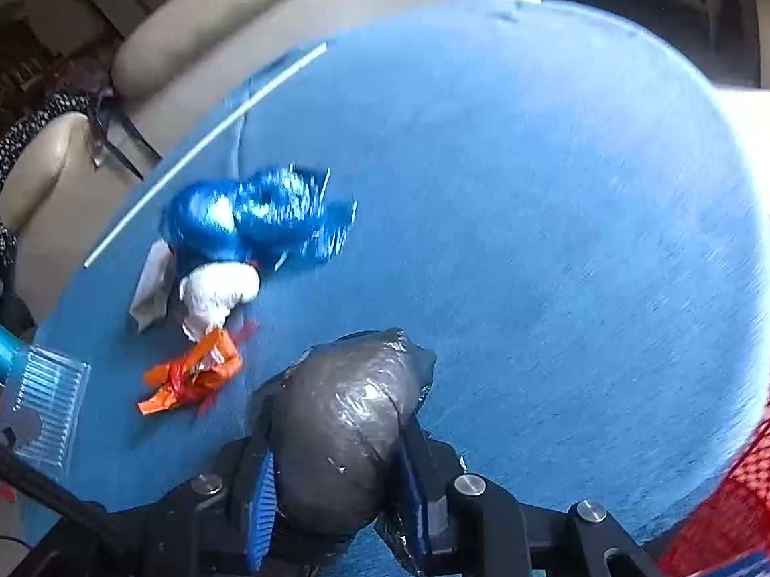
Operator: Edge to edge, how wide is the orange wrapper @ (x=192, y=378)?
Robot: 3 centimeters.
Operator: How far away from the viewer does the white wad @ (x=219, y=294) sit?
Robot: 25 centimeters.
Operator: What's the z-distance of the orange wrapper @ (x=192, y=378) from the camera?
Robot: 24 centimeters.
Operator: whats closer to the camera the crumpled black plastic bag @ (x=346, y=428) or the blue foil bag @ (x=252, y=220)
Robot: The crumpled black plastic bag.
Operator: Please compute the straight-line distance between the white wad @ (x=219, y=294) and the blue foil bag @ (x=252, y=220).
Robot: 5 centimeters.
